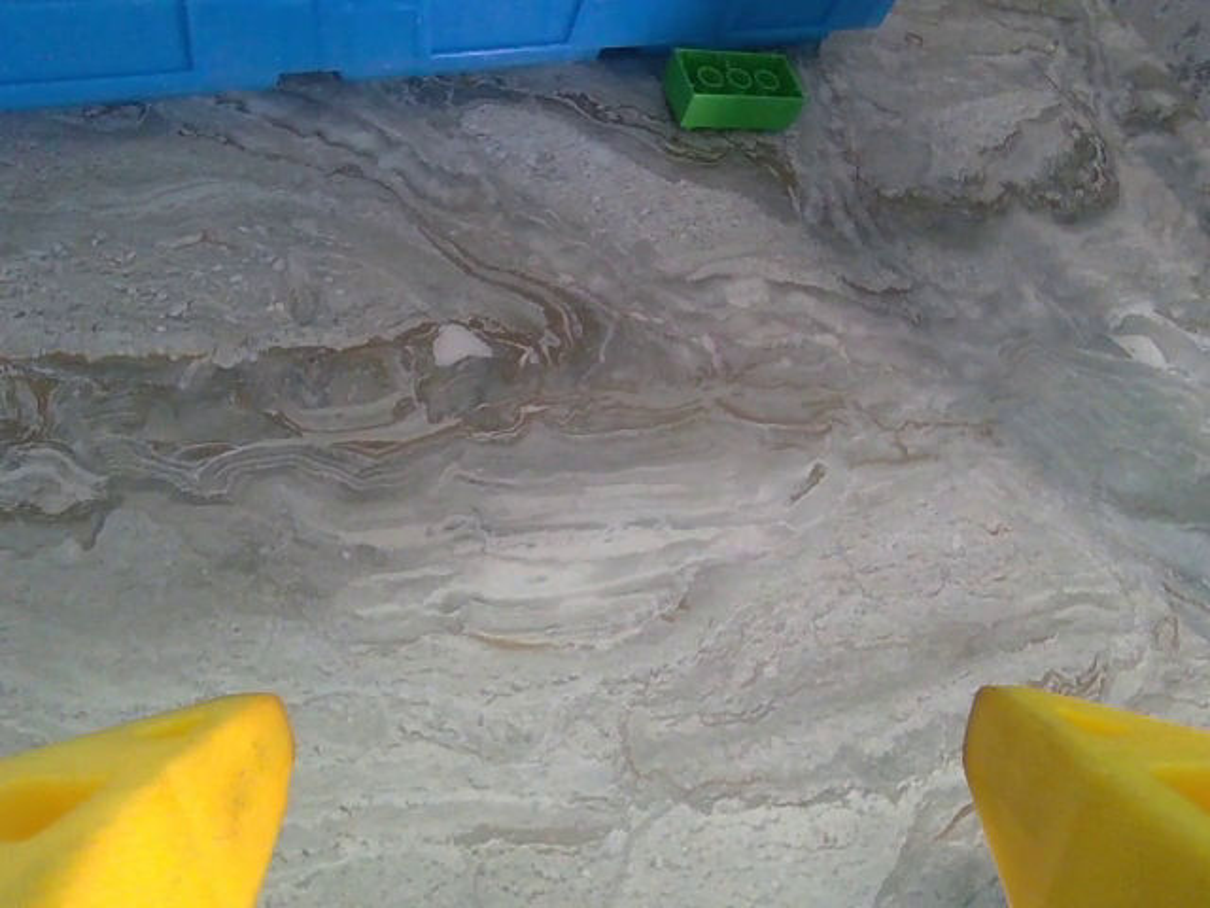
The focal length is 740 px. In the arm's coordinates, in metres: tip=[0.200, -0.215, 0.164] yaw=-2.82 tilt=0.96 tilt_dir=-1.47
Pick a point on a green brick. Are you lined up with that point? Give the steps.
Green brick: at (715, 89)
Where the gripper would land, going straight down: (475, 795)
Error right in the picture ~ 0.083 m
Error up in the picture ~ 0.309 m
Picture right, in the arm's axes = (cos(yaw), sin(yaw)) = (cos(-2.82), sin(-2.82)) = (-0.949, -0.316)
Picture up, in the arm's axes = (-sin(yaw), cos(yaw)) = (0.316, -0.949)
Move = error right * picture right + error up * picture up = 0.083 * (-0.949, -0.316) + 0.309 * (0.316, -0.949) = (0.019, -0.319) m
Target = tip + move = (0.200, -0.215) + (0.019, -0.319) = (0.219, -0.534) m
Length of the move = sqrt(0.019**2 + (-0.319)**2) = 0.320 m
Lined up (within 0.02 m)? 0.320 >= 0.02, so no
